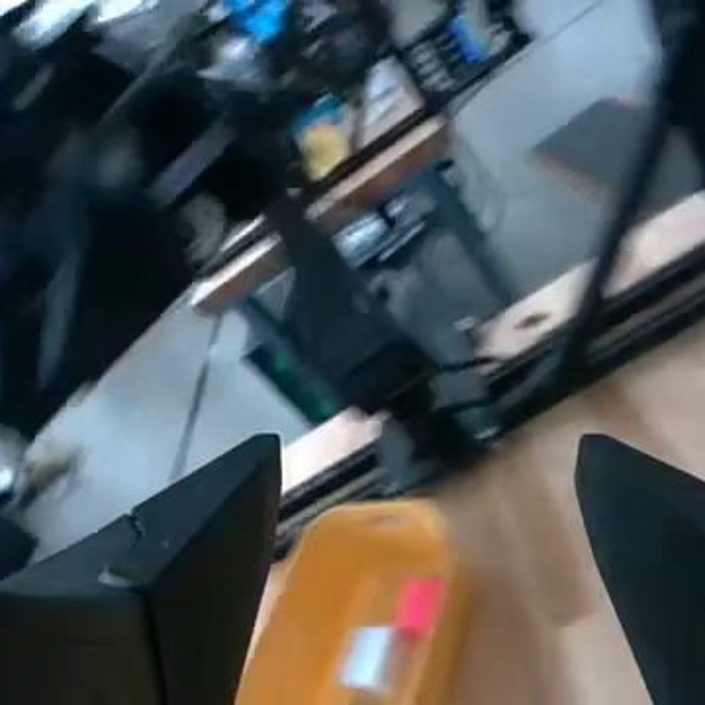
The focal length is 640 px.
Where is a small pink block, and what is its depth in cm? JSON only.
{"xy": [422, 598], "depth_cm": 50.2}
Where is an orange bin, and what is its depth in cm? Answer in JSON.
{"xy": [373, 547], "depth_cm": 56.2}
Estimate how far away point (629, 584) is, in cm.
8.9
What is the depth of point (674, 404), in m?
0.517
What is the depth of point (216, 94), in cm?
24.5
